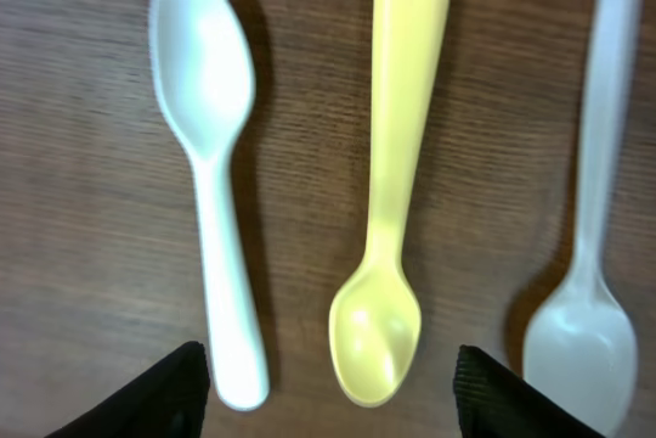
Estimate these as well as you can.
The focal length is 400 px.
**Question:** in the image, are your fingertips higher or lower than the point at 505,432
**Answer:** higher

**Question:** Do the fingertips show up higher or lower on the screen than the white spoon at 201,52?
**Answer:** lower

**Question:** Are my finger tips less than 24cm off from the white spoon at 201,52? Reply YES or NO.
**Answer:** YES

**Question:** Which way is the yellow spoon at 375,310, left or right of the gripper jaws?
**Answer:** right

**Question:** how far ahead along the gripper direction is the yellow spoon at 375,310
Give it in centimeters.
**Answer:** 4.2

